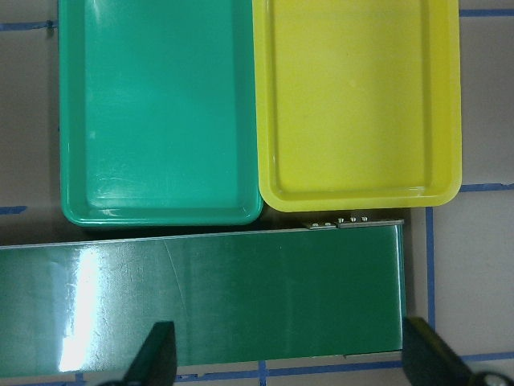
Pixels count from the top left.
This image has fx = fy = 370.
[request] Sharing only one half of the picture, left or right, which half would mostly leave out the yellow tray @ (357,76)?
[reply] left
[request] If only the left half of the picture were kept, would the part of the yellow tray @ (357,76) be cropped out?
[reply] yes
